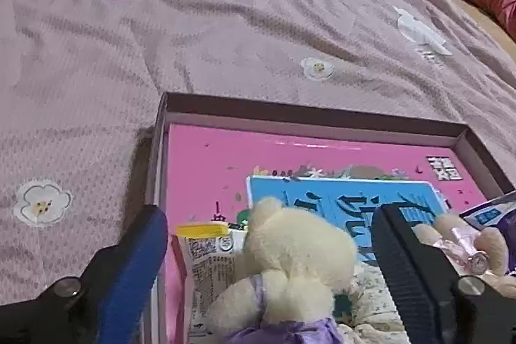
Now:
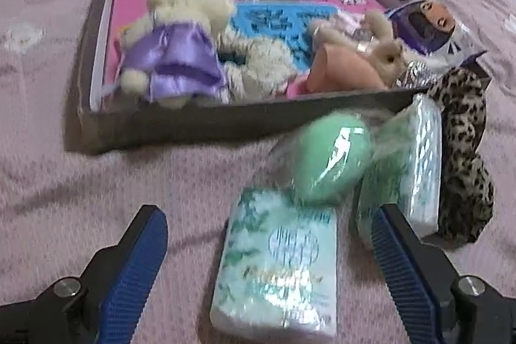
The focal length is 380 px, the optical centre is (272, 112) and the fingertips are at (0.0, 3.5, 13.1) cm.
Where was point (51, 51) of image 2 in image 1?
[81, 239]
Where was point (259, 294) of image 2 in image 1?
out of view
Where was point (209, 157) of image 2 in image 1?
out of view
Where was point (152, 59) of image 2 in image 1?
out of view
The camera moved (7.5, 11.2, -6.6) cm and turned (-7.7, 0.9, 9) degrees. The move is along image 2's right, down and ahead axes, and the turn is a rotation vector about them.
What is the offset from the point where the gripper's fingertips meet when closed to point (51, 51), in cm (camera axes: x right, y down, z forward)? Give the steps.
Same point in image 1: (81, 239)
Lens distortion: too large to triangulate
Depth ~ 26.5 cm
Right of the camera ~ -17.7 cm
Down from the camera ~ -4.9 cm
From the fingertips = (right, down, depth) - fingertips = (-17.7, -4.9, 26.5) - (0.0, 3.5, 13.1) = (-17.7, -8.4, 13.4) cm
Is that point where the fingertips would close? no
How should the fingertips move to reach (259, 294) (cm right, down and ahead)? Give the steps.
Same point in image 1: out of view, so can't triangulate
Depth ~ 14.8 cm
Right of the camera ~ -0.5 cm
Down from the camera ~ 7.8 cm
From the fingertips = (right, down, depth) - fingertips = (-0.5, 7.8, 14.8) - (0.0, 3.5, 13.1) = (-0.5, 4.3, 1.7) cm
Is that point where the fingertips would close? no
